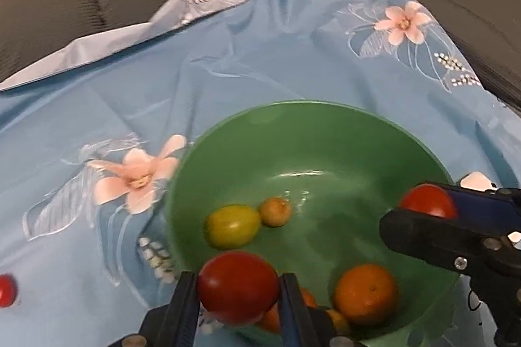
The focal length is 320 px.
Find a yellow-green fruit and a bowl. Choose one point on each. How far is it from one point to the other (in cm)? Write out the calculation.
Yellow-green fruit: pixel (234, 225), depth: about 25.0 cm
Bowl: pixel (347, 131), depth: about 27.3 cm
Gap across the image: about 12.8 cm
Depth gap = 27.3 - 25.0 = 2.3 cm
Total distance = sqrt(gap across the image^2 + depth gap^2) = sqrt(12.8^2 + 2.3^2) = 13.0 cm
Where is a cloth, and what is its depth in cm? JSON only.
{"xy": [40, 131], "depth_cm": 38.3}
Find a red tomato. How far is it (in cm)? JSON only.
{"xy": [238, 288], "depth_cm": 10.7}
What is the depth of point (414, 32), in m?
0.479
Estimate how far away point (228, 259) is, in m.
0.116
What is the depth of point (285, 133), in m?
0.281
